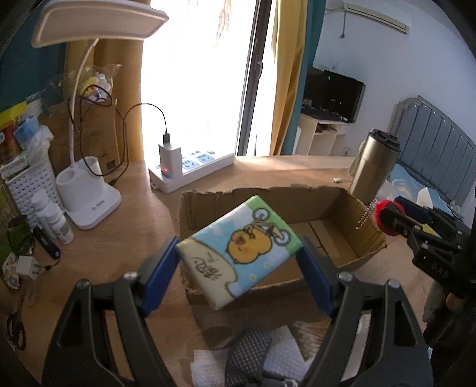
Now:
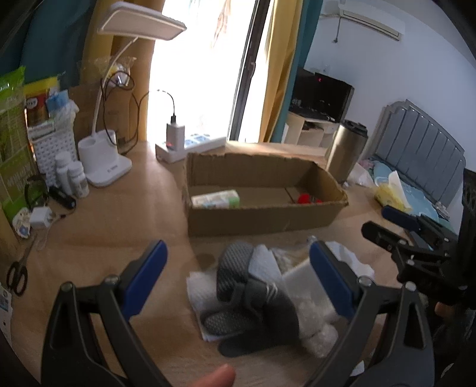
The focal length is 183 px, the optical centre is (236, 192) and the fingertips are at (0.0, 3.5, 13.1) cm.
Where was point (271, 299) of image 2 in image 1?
out of view
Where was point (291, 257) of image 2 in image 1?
[316, 331]
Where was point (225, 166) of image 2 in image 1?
[234, 204]
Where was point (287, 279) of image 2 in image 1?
[310, 366]
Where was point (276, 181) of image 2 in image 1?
[298, 215]
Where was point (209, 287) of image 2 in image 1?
[218, 377]
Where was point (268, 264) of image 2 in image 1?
[289, 353]
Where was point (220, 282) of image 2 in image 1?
[229, 378]
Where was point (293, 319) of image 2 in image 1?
out of view
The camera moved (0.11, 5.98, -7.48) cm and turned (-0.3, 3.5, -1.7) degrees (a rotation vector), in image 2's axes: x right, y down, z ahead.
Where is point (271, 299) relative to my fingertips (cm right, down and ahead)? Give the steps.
Match in image 1: out of view, so can't triangulate
Depth by eye ~ 13.9 cm
Right of the camera ~ 3.1 cm
Down from the camera ~ 9.5 cm
Offset = (right, down, depth) - fingertips = (3.1, 9.5, 13.9) - (0.0, 3.5, 13.1) = (3.1, 6.0, 0.8) cm
If I closed now, would that point be between the fingertips? no
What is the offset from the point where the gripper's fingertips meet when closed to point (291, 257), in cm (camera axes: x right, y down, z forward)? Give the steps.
Match in image 1: (316, 331)
Lens distortion: too large to triangulate
Depth by eye ~ 21.2 cm
Right of the camera ~ 6.9 cm
Down from the camera ~ 8.1 cm
Offset = (right, down, depth) - fingertips = (6.9, 8.1, 21.2) - (0.0, 3.5, 13.1) = (6.9, 4.6, 8.1) cm
If I closed now, would that point be between the fingertips? no
